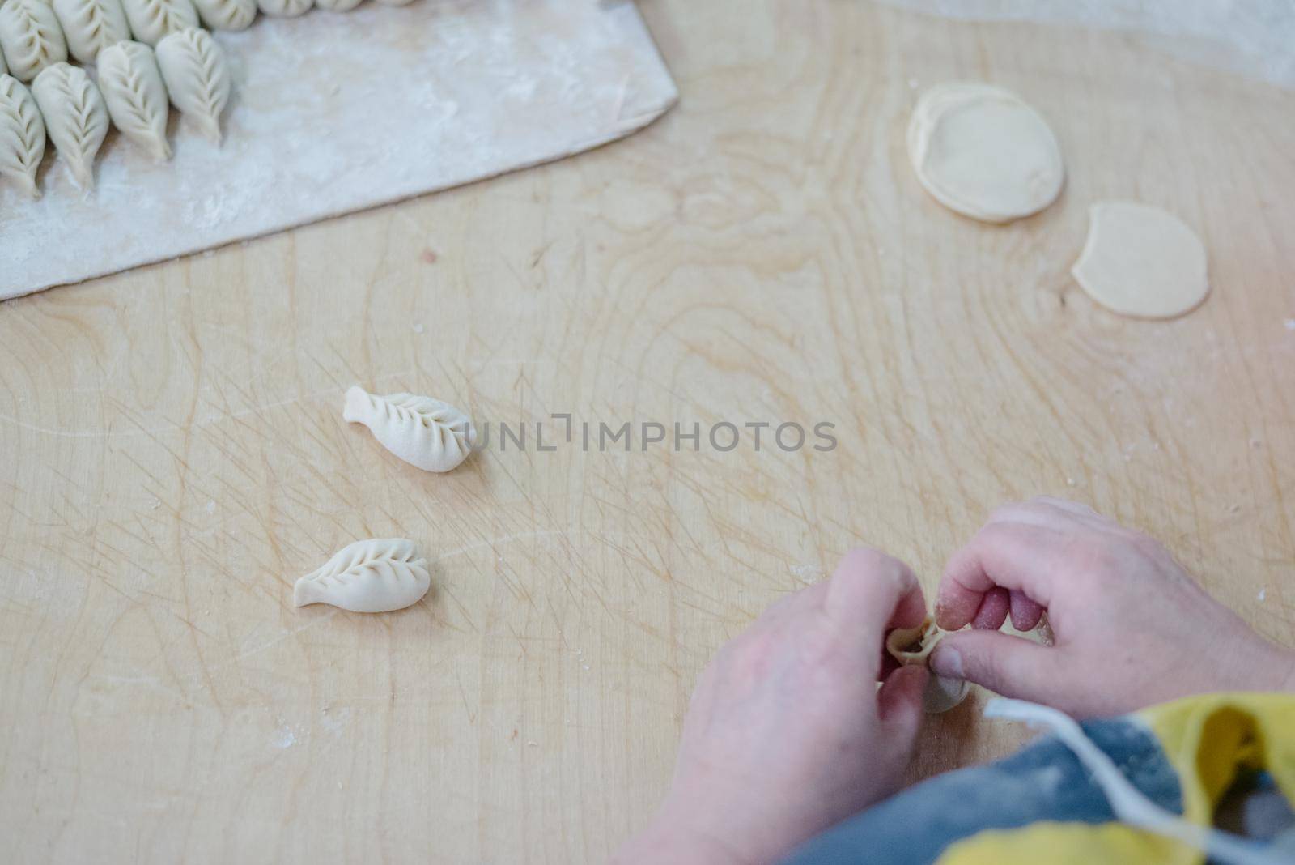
1. I want the one farther from the camera, the pleated dumpling located at (368, 577) or the round dough circle located at (984, 151).
The round dough circle.
2. How far into the scene is the point at (447, 14), counting from the camera? Give it in centimetres.
Approx. 83.1 centimeters.
3. I want to know how far the leaf-shaped dumpling located at (413, 428) is from the camera. Give it in centimetres.
Approx. 67.1 centimeters.
4. Compare the point at (516, 54) with the point at (56, 593): which one is closer to the camera?
The point at (56, 593).
5. Looking at this photo, what's the depth of the point at (1110, 424)? Give it in centimetres.
Approx. 73.2 centimeters.
6. Say how far the pleated dumpling located at (368, 577) is from the leaf-shaped dumpling located at (413, 428). Give it in centimetres.
Approx. 8.3 centimeters.
